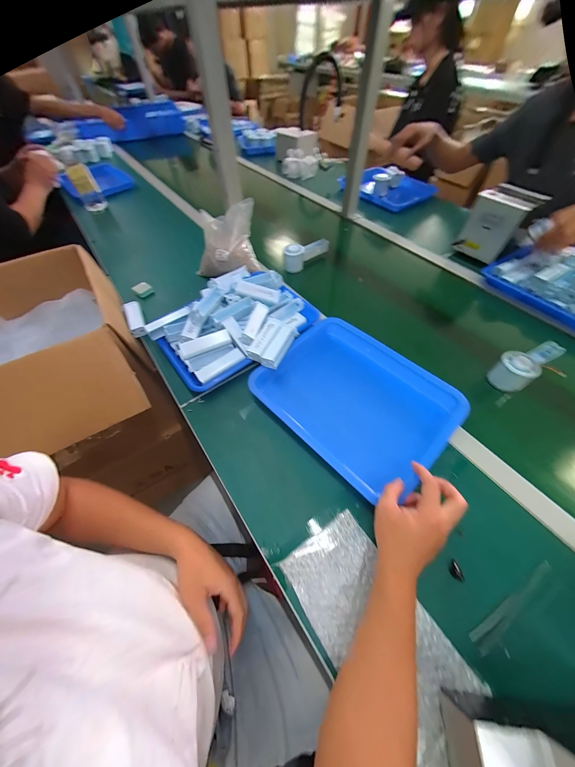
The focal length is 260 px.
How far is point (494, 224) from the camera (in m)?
0.661
